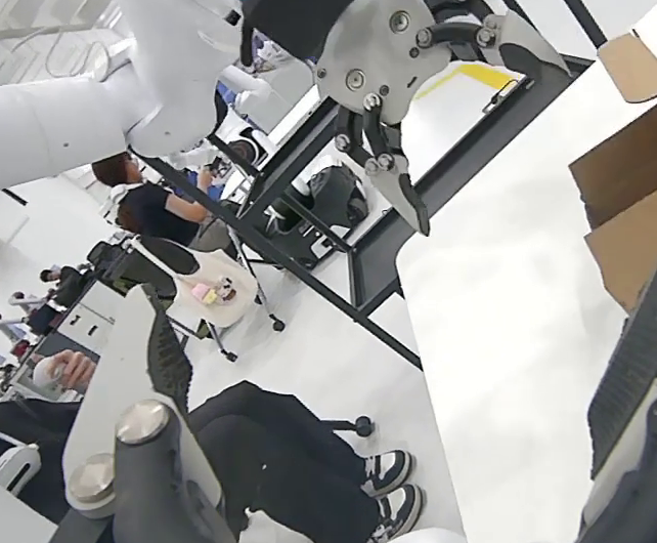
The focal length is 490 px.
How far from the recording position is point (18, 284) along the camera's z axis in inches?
163.09

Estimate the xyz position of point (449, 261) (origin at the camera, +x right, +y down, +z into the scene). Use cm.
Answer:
(13.6, -0.1, 58.3)

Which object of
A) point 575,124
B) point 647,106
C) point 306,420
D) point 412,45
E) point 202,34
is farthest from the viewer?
point 306,420

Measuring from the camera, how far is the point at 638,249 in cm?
26.3

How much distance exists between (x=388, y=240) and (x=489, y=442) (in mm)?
894

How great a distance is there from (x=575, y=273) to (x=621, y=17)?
2.080 m

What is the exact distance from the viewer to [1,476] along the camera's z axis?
912 mm

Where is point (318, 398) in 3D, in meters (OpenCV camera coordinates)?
(-0.047, 0.493, 1.936)

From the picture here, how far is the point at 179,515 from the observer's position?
75 millimetres

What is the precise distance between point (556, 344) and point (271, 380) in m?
2.082

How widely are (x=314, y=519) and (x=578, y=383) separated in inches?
29.63

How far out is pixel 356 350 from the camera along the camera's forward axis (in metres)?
1.935

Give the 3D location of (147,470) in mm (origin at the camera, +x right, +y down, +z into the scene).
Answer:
(-26, 30, 81)

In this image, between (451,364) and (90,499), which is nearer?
(90,499)

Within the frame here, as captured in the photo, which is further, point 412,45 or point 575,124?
point 575,124

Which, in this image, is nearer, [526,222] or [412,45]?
[412,45]

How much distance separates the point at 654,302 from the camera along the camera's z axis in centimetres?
8.2

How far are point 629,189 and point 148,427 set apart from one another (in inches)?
11.82

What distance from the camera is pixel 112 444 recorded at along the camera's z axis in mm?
90

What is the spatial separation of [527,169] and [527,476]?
0.357m

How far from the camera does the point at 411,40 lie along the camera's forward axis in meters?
0.263

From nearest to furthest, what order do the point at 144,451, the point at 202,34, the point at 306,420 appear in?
the point at 144,451
the point at 202,34
the point at 306,420

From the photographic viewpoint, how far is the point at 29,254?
422.3 centimetres
